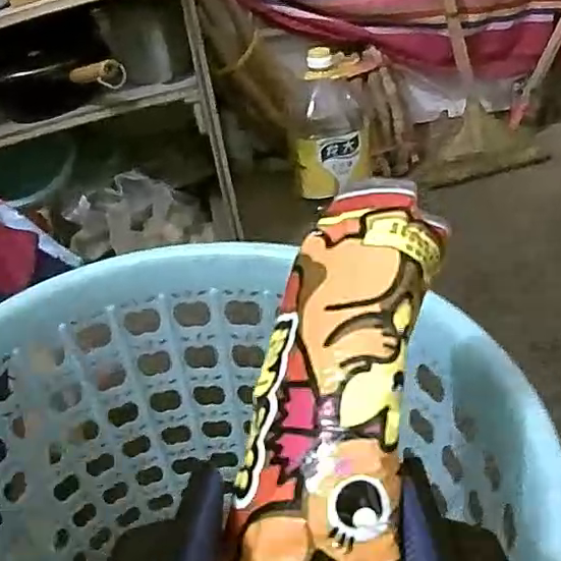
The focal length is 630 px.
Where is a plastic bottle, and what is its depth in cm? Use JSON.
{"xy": [332, 146], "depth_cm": 116.2}
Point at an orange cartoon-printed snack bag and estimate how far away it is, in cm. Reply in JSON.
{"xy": [315, 545], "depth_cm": 10.3}
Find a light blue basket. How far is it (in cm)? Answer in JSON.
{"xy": [66, 412], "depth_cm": 27.9}
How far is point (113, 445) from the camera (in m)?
0.304
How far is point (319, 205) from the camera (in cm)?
124.6
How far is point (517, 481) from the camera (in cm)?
17.7
